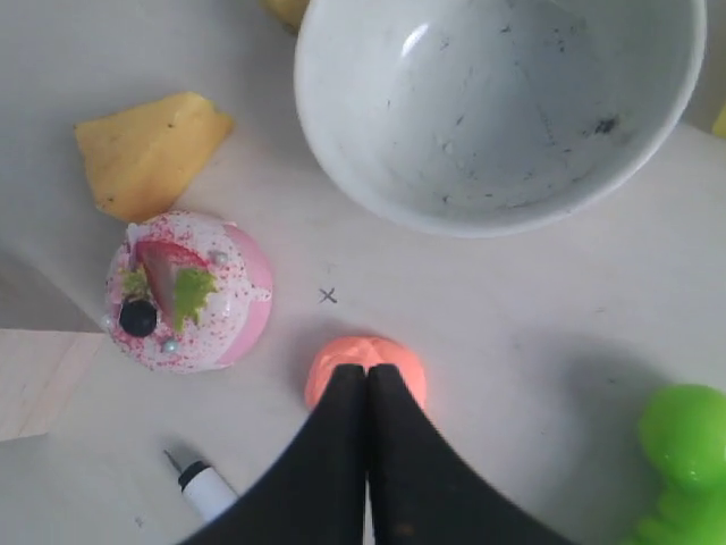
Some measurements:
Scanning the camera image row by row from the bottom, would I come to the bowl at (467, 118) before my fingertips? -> No.
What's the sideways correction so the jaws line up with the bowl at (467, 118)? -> Right by 4.2 cm.
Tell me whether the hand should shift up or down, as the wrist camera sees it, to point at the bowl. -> Up.
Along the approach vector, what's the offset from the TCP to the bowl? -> Approximately 12.5 cm.
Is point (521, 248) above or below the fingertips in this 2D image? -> Above.
